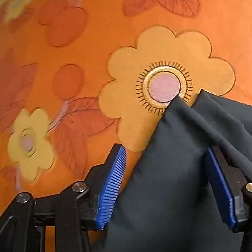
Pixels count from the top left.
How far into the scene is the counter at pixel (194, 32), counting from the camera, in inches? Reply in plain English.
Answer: The counter at pixel (194, 32) appears at a camera distance of 5.5 inches.
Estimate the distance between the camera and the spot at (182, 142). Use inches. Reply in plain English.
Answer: The spot at (182, 142) sits 5.2 inches from the camera.
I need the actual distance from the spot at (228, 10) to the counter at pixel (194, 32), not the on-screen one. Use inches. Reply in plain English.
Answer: Measured in 3D, the distance from the spot at (228, 10) to the counter at pixel (194, 32) is 1.6 inches.
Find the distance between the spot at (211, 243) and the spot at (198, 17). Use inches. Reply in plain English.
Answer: The vector from the spot at (211, 243) to the spot at (198, 17) has a length of 7.1 inches.
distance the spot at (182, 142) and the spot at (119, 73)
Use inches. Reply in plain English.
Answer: The Euclidean distance from the spot at (182, 142) to the spot at (119, 73) measures 2.9 inches.
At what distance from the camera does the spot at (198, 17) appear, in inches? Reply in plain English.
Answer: Looking through the camera, the spot at (198, 17) is about 5.5 inches away.
